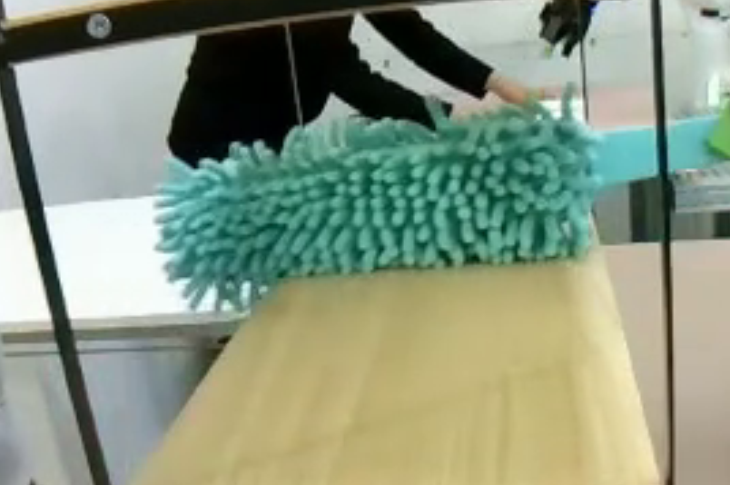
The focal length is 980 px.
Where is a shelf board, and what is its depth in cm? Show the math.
Pixel: (399, 396)
Edges: (186, 407), (635, 385)
Span in pixels = √((635 - 186)² + (407 - 385)²) = 450 px
Real span ≈ 19.8 cm
Distance = focal length · real span / span in pixels = 980 · 19.8 / 450 = 43.1 cm
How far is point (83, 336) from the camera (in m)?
1.111
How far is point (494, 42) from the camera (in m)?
3.205
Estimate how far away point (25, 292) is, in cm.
124.4
